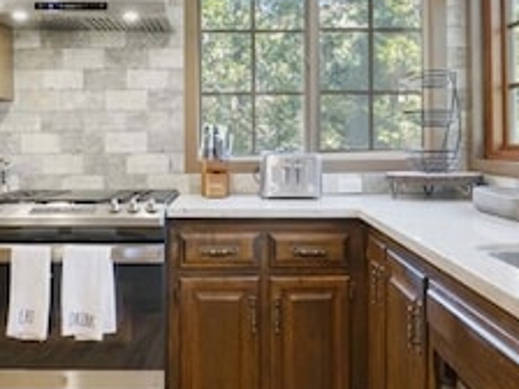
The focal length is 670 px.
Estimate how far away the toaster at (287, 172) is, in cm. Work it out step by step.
Edge pixels: (259, 174), (322, 174)
Actual size ≈ 28.5 cm
Size in the image = 322 − 259 = 63 px
Depth = focal length × actual size / size in the image = 670 × 28.5 / 63 = 303.1 cm
